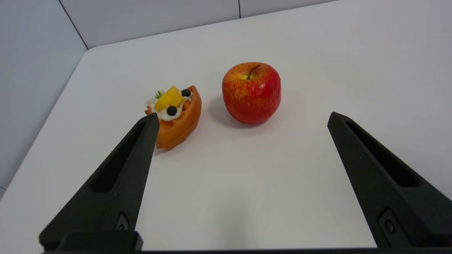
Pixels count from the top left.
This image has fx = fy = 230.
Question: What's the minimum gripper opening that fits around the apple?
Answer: around 7.4 cm

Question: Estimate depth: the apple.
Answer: around 27.2 cm

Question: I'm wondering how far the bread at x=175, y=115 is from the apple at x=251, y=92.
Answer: around 10.0 cm

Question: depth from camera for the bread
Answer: around 29.0 cm

